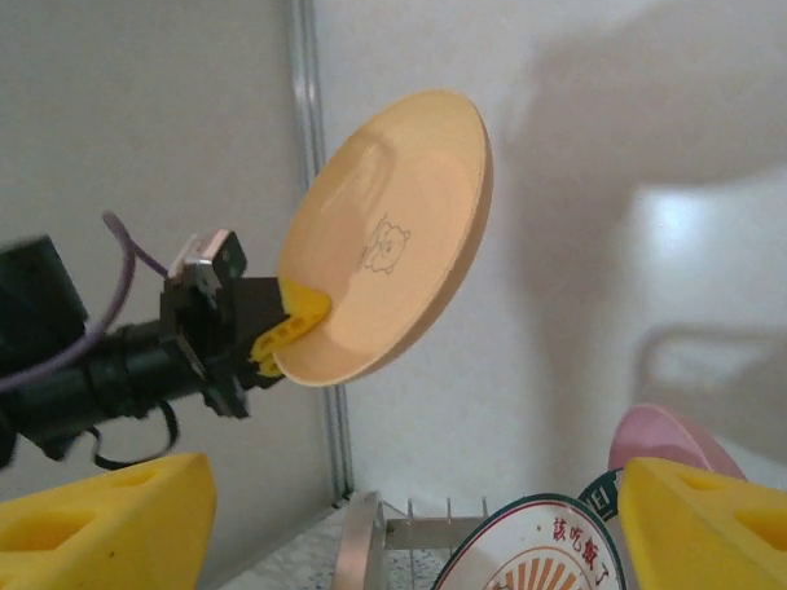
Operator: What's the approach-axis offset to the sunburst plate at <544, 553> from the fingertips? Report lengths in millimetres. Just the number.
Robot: 146
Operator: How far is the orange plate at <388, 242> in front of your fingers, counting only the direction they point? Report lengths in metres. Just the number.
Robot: 0.246
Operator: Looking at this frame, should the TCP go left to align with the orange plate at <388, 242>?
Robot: Yes.
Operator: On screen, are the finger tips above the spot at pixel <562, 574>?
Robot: Yes.
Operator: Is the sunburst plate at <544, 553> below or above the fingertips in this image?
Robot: Below.
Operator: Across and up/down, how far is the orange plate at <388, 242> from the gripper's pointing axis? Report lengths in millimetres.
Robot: 20 to the left and 42 down
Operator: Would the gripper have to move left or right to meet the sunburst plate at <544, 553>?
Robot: right
